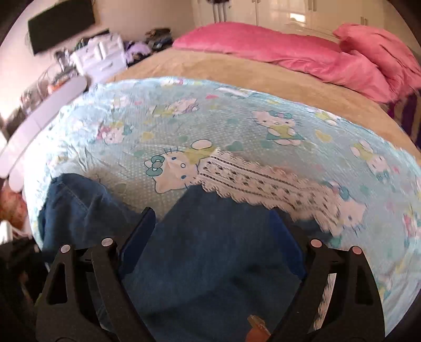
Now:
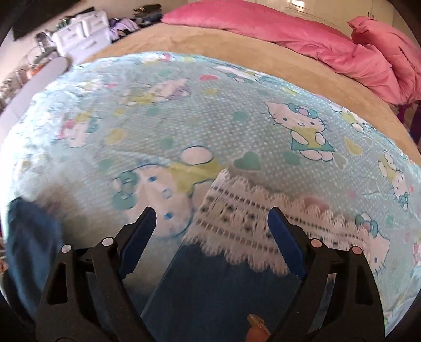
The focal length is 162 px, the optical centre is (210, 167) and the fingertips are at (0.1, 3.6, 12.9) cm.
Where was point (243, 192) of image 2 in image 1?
[229, 159]
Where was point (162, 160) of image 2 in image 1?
[180, 148]
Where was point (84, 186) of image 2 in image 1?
[122, 167]
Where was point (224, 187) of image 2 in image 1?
[216, 155]
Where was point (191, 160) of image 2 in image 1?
[198, 147]
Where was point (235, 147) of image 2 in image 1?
[227, 139]
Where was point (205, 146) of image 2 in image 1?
[208, 139]
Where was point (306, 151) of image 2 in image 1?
[278, 140]
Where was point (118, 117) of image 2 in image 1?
[148, 125]
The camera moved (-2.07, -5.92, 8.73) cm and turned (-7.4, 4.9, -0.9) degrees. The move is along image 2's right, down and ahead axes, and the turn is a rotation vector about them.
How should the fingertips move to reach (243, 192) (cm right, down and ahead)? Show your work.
In image 1: (229, 159)
Lens distortion: small
With the camera's turn undone = (229, 159) rotated by (7.4, -4.9, 0.9) degrees = (216, 138)
Parallax in y = 138 − 192 = -54 px
Pixels from centre = 138 − 167 = -29 px
Depth = (focal length × move down − pixels from centre × move ahead) / parallax = (162 × (-5.92) − (-29) × 8.73) / (-54) = (-959.04 − (-253.17)) / (-54) = -705.87 / (-54) = 13.1 cm
Right of the camera = (x − centre x) × depth / focal length = (243 − 210) × 13.1 / 162 = 2.7 cm
Down from the camera = (y − centre y) × depth / focal length = (192 − 167) × 13.1 / 162 = 2.0 cm
From the fingertips = (right, down, depth) − fingertips = (2.7, 2.0, 13.1) − (0.1, 3.6, 12.9) = (2.6, -1.6, 0.2) cm
Between the fingers? maybe
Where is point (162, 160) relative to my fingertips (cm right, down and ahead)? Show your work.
In image 1: (180, 148)
Lens distortion: small
With the camera's turn undone = (180, 148) rotated by (7.4, -4.9, 0.9) degrees = (165, 125)
Parallax in y = 125 − 160 = -35 px
Pixels from centre = 125 − 167 = -42 px
Depth = (focal length × move down − pixels from centre × move ahead) / parallax = (162 × (-5.92) − (-42) × 8.73) / (-35) = (-959.04 − (-366.66)) / (-35) = -592.38 / (-35) = 16.9 cm
Right of the camera ≈ -5.2 cm
Down from the camera ≈ -0.8 cm
From the fingertips = (right, down, depth) − fingertips = (-5.2, -0.8, 16.9) − (0.1, 3.6, 12.9) = (-5.3, -4.4, 4.0) cm
Between the fingers? no
